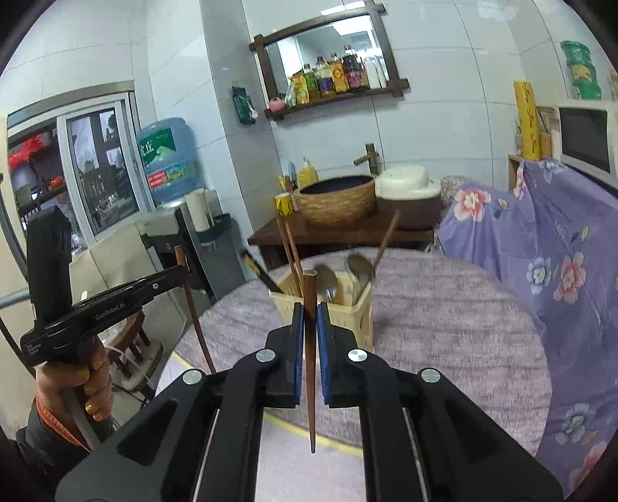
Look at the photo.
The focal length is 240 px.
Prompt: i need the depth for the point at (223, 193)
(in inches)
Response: 42.6 in or so.

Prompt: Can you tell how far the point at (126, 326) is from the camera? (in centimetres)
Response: That's 55.2 cm.

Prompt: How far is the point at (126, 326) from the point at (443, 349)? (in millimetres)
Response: It's about 835 mm.

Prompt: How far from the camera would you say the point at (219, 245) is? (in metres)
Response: 1.116 m or so.

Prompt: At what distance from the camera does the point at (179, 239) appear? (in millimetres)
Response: 934 mm.

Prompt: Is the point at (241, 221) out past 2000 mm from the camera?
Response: no

